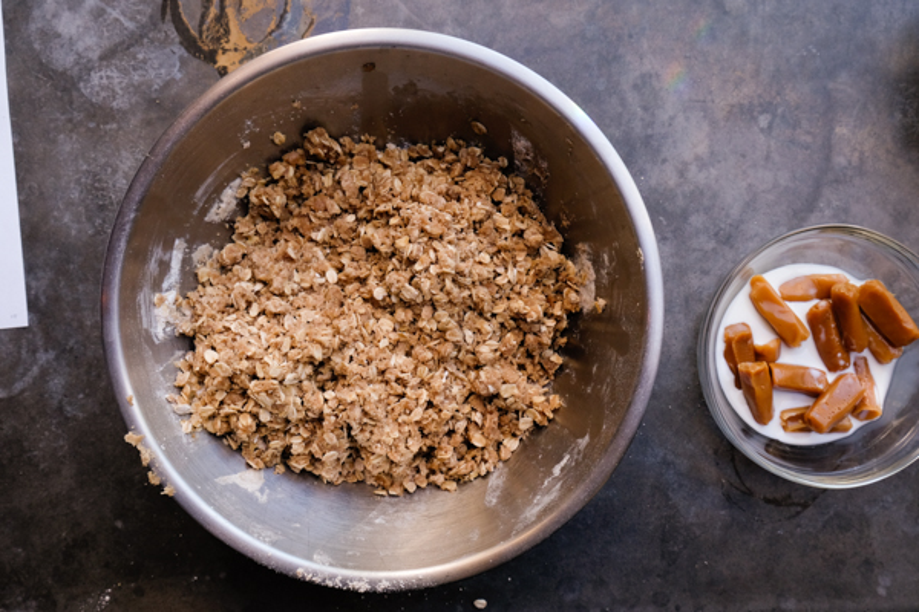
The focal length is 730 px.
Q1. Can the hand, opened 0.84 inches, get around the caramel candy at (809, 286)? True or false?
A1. True

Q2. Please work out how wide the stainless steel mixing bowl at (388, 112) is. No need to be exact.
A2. ~9 inches

